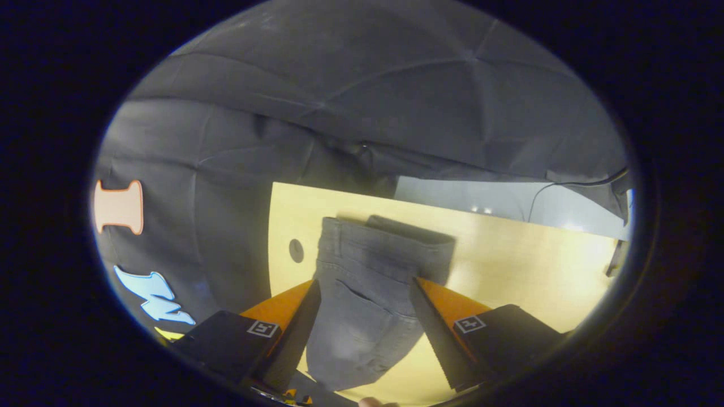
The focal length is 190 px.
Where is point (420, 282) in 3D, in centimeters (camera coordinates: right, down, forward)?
(4.8, 7.1, 13.4)

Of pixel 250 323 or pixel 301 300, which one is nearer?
pixel 250 323

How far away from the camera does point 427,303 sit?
9.9cm

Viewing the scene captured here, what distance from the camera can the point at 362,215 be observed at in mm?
266

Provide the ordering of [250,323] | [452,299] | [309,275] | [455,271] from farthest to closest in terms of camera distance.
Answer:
1. [309,275]
2. [455,271]
3. [452,299]
4. [250,323]

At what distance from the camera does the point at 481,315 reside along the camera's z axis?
0.215 ft

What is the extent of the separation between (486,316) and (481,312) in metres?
0.01

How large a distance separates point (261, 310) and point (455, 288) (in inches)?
8.15

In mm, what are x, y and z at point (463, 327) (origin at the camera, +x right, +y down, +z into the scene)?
(49, 66, 59)

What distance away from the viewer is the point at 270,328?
0.204ft

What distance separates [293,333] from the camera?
70 millimetres

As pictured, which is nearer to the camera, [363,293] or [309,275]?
[363,293]

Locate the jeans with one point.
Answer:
[367,282]

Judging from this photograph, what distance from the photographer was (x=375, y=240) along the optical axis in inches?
8.25

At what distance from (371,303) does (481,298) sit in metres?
0.14

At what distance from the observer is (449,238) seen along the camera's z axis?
0.19 metres

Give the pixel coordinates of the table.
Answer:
[508, 260]

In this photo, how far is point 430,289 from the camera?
119 mm

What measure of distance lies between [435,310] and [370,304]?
0.15 metres
